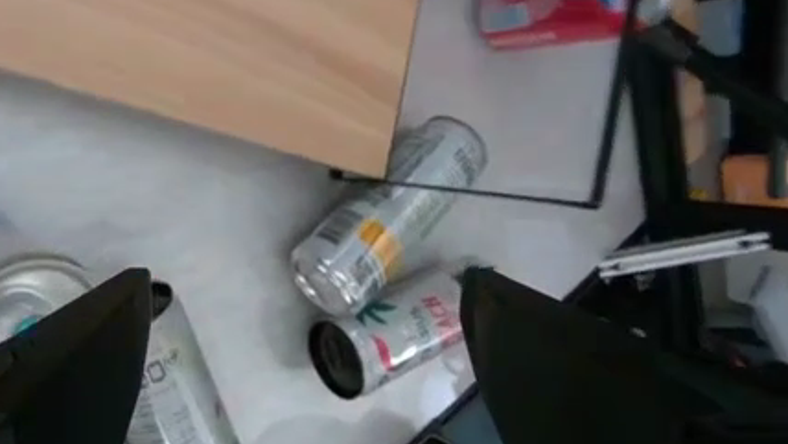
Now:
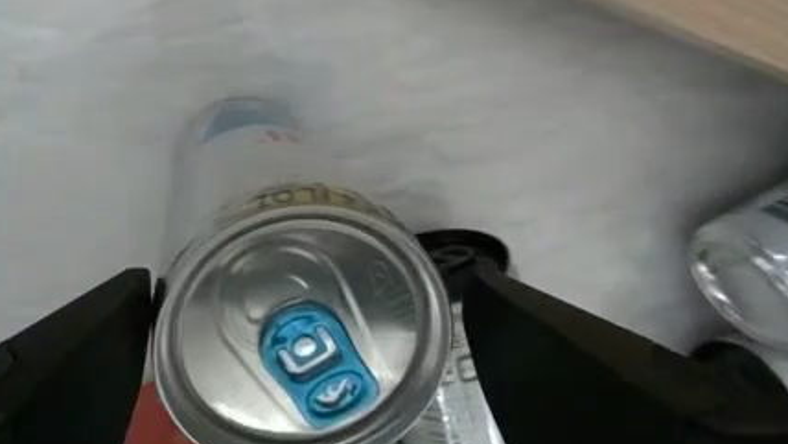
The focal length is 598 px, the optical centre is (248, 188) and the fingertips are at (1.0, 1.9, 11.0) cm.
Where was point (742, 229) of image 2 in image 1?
[309, 249]
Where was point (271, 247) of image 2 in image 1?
[4, 291]
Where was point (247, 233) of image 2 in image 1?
out of view
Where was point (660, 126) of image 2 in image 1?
[254, 194]
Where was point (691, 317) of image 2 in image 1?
[304, 309]
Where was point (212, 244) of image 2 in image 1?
out of view
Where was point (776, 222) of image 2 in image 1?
[323, 241]
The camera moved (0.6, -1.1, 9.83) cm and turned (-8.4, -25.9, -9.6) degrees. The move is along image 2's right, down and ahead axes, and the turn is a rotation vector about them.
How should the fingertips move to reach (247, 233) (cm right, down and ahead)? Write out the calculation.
Same point in image 1: out of view, so can't triangulate
Estimated depth ≈ 10.4 cm
Right of the camera = (x - centre x) · depth / focal length = (247 - 248) · 10.4 / 598 = 0.0 cm
Down from the camera = (y - centre y) · depth / focal length = (233 - 188) · 10.4 / 598 = 0.8 cm
Offset = (right, down, depth) - fingertips = (0.0, 0.8, 10.4) - (1.0, 1.9, 11.0) = (-1.0, -1.1, -0.6) cm
Would closing now pinch that exact spot? maybe
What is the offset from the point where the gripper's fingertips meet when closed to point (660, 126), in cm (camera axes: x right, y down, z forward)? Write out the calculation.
Same point in image 1: (254, 194)
Lens distortion: small
With the camera's turn undone = (254, 194) rotated by (8.4, 25.9, 9.6) degrees = (553, 126)
Disparity in x = 553 - 660 = -107 px
Pixels from centre = 553 - 248 = 305 px
Depth = (focal length · move right - pixels from centre · move ahead) / disparity = (598 · 0.6 - 305 · 9.83) / (-107) = (358.8 - 2998.15) / (-107) = -2639.35 / (-107) = 24.7 cm
Right of the camera ≈ 17.2 cm
Down from the camera ≈ -2.6 cm
Offset = (right, down, depth) - fingertips = (17.2, -2.6, 24.7) - (1.0, 1.9, 11.0) = (16.2, -4.5, 13.7) cm
Would closing now pinch that exact spot? no
